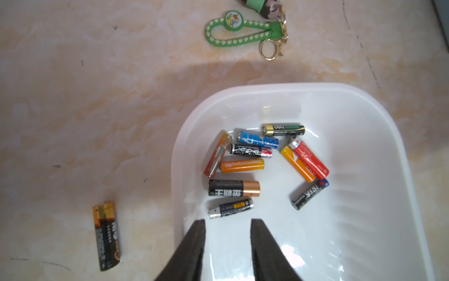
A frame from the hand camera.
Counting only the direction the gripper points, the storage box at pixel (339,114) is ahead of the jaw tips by three inches.
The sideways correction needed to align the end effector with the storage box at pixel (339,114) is four inches right.
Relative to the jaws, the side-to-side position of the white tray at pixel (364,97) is four inches right.
